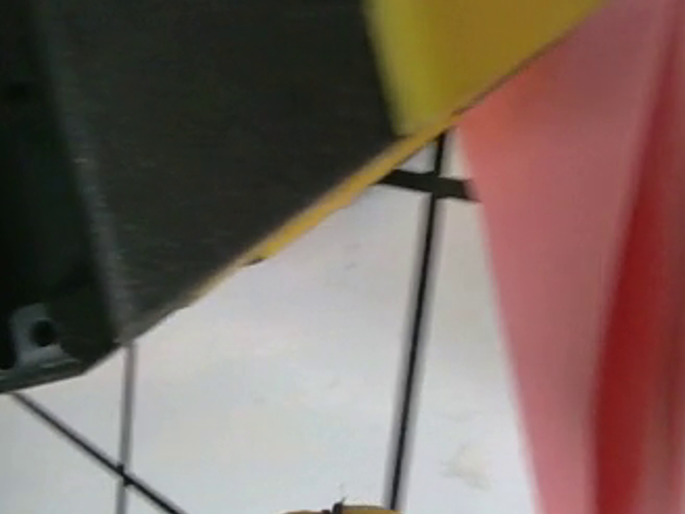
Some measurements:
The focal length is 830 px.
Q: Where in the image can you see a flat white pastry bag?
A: There isn't a flat white pastry bag in this view.
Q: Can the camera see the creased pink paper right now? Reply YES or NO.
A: YES
